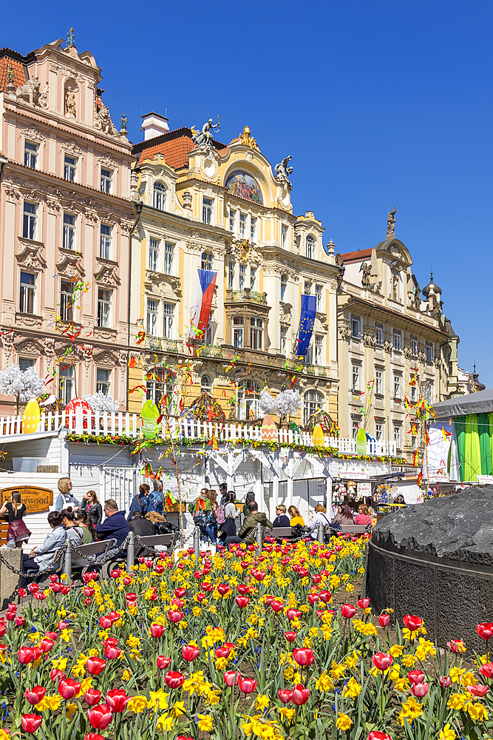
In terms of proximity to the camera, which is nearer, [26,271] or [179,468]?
[179,468]

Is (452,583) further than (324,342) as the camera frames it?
No

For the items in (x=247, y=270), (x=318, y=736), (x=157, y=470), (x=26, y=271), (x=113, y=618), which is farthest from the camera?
(x=247, y=270)

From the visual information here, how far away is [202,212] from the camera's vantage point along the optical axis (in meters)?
38.7

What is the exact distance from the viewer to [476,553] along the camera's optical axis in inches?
242

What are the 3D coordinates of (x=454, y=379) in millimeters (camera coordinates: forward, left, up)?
(62062, -16717, -803)

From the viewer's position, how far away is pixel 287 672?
4.62 meters

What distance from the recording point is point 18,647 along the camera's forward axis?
6.05m

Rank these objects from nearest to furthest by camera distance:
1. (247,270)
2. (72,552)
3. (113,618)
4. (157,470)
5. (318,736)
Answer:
(318,736) → (113,618) → (72,552) → (157,470) → (247,270)

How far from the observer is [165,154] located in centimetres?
4144

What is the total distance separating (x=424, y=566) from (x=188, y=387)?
29698mm

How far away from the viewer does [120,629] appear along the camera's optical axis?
6.57m

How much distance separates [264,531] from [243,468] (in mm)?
13034

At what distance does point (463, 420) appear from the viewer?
80.5 ft

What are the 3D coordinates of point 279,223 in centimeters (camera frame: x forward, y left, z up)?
(4294, -181, 817)

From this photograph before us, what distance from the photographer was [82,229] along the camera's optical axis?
32625 mm

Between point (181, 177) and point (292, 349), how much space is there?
1099 cm

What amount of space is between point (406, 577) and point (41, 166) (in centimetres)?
2816

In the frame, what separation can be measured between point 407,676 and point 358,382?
43364 mm

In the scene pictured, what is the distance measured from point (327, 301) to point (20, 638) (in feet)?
133

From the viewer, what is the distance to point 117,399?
32.8 metres

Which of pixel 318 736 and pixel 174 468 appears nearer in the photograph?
pixel 318 736

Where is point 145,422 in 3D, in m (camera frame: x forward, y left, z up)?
(22.78, 2.97, -1.56)
